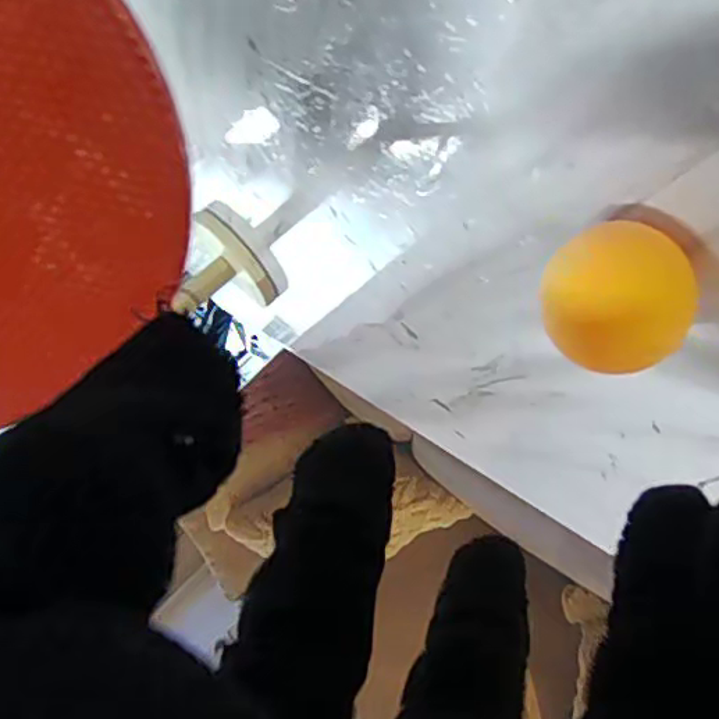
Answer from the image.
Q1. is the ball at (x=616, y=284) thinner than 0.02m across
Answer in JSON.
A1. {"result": false}

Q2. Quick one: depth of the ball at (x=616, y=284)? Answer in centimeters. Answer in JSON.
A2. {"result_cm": 18.7}

